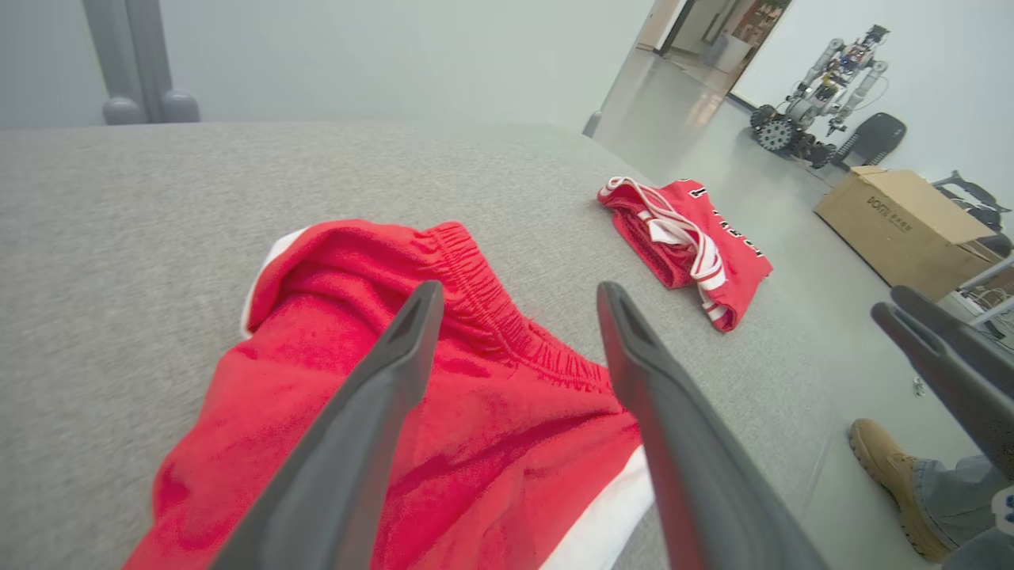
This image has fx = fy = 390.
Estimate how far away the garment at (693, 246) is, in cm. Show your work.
True span ≈ 15.4 cm
Endpoints: (636, 182), (746, 306)
Span in pixels = √((746 - 636)² + (306 - 182)²) = 166 px
Depth = focal length × true span / span in pixels = 390 × 15.4 / 166 = 36.2 cm
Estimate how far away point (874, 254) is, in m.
1.681
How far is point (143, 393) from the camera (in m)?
0.146
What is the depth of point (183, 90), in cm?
51.3
